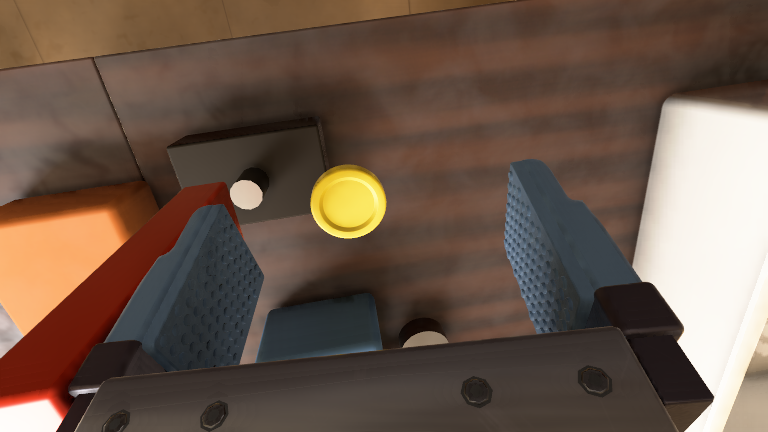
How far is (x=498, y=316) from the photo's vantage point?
16.61 inches

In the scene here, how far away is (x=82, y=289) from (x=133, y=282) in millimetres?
15

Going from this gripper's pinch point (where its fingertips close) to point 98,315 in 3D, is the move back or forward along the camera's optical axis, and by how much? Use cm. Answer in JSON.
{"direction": "back", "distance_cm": 3.6}

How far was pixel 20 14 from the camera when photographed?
0.951 meters

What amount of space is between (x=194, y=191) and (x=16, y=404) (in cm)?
11.8

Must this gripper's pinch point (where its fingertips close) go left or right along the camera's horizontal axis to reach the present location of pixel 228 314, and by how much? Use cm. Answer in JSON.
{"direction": "left", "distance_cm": 4.4}

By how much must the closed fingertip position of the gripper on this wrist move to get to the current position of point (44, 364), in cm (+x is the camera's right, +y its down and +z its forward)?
(-7.0, 2.9, -5.0)

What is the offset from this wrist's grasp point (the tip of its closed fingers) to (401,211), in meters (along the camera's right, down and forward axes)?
(0.021, -0.008, 0.223)

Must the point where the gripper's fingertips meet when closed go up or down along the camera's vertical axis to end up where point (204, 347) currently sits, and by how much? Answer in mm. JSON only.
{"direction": "down", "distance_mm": 33}

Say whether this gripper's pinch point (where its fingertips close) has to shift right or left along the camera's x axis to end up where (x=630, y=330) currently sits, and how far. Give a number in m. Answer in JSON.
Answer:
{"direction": "right", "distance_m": 0.048}

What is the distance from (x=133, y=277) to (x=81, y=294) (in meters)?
0.013

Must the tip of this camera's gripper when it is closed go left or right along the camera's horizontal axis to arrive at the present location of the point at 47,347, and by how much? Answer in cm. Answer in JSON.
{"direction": "left", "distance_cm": 7.4}

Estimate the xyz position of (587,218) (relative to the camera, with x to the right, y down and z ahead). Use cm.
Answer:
(5.0, 0.1, 9.1)

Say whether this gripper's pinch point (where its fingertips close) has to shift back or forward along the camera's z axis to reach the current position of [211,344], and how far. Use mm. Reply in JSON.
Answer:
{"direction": "back", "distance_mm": 26}

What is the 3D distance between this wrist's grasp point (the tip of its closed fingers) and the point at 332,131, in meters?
0.203

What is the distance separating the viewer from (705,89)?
33.2 cm

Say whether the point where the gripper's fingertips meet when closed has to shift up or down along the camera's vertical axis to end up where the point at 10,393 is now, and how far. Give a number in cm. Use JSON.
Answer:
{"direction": "down", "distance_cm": 3.2}

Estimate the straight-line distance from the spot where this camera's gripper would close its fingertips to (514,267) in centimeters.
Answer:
5.1

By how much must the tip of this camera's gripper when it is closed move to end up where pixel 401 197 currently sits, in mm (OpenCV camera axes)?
(20, -21, 217)

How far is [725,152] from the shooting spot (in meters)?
0.287
